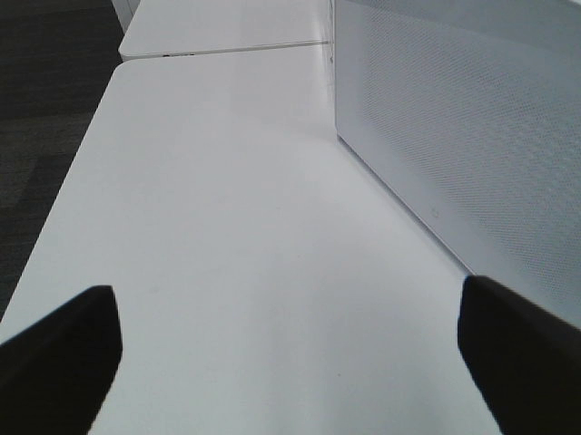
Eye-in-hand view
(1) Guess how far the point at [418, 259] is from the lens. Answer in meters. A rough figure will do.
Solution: 0.42
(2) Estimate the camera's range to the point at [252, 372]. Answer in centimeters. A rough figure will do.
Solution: 36
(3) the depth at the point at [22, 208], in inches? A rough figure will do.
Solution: 59
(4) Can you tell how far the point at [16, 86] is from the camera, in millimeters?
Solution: 2023
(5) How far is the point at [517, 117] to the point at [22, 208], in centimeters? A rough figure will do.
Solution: 160
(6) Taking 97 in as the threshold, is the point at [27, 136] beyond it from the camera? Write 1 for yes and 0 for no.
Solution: 0
